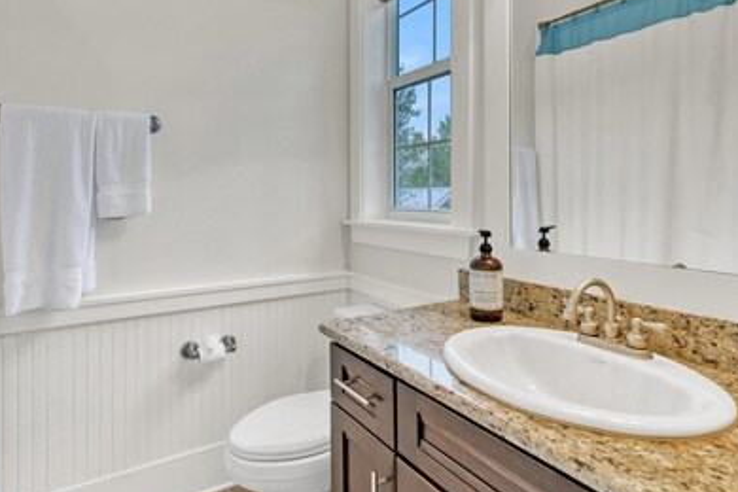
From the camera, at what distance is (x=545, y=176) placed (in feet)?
4.26

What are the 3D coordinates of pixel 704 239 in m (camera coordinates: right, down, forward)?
(0.71, -0.02, 1.00)

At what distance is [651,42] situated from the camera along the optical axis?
103cm

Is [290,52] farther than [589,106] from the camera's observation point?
Yes

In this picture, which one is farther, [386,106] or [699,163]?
[386,106]

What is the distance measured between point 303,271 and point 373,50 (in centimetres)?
108

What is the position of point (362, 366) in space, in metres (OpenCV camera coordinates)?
(-0.02, 0.28, 1.12)

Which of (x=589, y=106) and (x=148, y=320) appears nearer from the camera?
(x=589, y=106)

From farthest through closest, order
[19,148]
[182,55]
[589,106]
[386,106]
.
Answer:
[386,106] > [182,55] > [19,148] > [589,106]

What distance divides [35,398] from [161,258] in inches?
23.5

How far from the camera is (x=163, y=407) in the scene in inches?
71.4

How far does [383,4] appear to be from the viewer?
2.01 metres

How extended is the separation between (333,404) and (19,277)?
3.52 ft

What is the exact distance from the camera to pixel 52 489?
164cm

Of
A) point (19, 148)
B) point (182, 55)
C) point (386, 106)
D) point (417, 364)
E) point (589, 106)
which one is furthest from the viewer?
point (386, 106)

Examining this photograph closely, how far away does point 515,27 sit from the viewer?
130cm

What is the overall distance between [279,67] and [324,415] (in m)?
1.40

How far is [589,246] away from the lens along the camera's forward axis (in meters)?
1.20

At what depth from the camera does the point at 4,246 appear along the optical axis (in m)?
1.39

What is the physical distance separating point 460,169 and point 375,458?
3.02 ft

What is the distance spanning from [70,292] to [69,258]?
11 centimetres

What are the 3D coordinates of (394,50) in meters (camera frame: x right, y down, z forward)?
(0.12, -0.93, 2.05)

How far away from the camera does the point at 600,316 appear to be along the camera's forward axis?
3.74 ft
